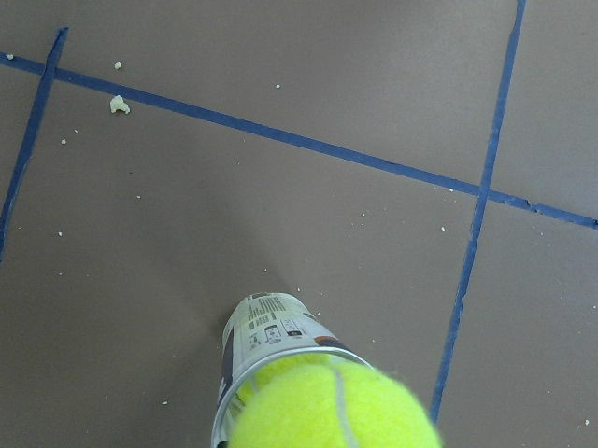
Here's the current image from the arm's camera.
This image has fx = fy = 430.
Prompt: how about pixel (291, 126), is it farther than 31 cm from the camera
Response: yes

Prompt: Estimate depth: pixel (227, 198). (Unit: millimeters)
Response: around 381 mm

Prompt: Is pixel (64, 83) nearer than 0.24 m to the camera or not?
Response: no

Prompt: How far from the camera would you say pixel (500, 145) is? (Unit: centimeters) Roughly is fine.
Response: around 42 cm

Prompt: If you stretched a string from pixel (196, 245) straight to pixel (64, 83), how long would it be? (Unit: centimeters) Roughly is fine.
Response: around 17 cm

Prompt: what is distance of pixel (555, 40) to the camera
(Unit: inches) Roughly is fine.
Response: around 17 in

